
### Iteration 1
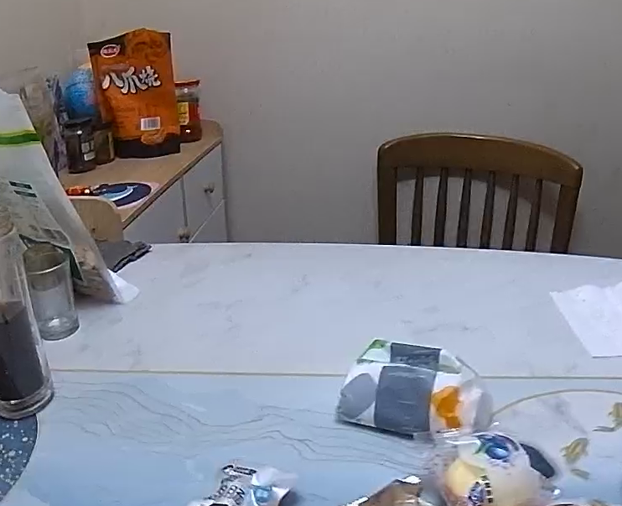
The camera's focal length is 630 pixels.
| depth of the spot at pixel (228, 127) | 143.5 centimeters |
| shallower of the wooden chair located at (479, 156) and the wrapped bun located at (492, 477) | the wrapped bun |

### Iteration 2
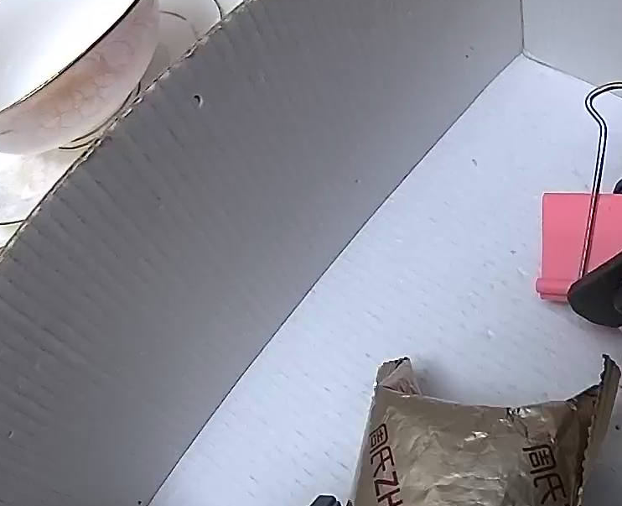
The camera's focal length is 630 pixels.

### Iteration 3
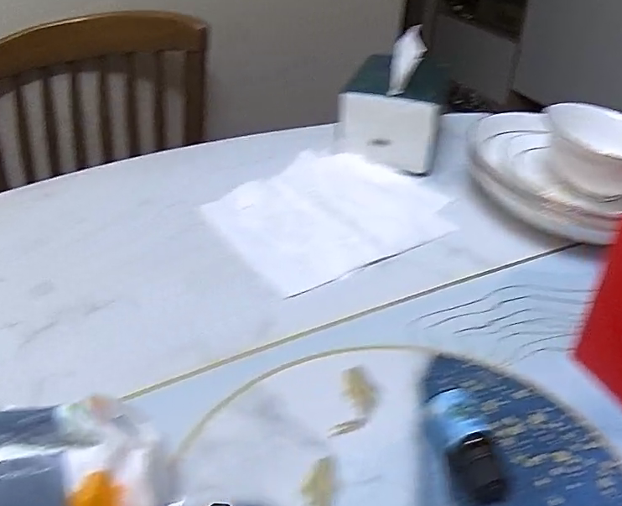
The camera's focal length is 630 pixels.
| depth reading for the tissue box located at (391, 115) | 54.9 centimeters |
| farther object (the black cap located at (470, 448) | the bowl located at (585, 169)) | the bowl |
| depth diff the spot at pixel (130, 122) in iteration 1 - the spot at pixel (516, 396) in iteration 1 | 73.1 centimeters |
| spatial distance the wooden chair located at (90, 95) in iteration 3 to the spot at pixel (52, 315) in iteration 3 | 84.2 centimeters |
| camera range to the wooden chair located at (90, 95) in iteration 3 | 112.6 centimeters |
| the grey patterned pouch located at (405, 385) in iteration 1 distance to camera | 46.6 centimeters |
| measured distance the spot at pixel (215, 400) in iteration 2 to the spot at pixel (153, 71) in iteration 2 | 14.4 centimeters |
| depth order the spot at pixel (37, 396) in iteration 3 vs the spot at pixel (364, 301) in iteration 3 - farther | the spot at pixel (364, 301) in iteration 3 |
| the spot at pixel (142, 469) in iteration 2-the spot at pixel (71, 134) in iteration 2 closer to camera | the spot at pixel (142, 469) in iteration 2 |
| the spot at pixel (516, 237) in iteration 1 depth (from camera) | 139.8 centimeters |
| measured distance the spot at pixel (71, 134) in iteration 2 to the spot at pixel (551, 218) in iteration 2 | 18.7 centimeters |
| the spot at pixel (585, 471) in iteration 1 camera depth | 41.3 centimeters |
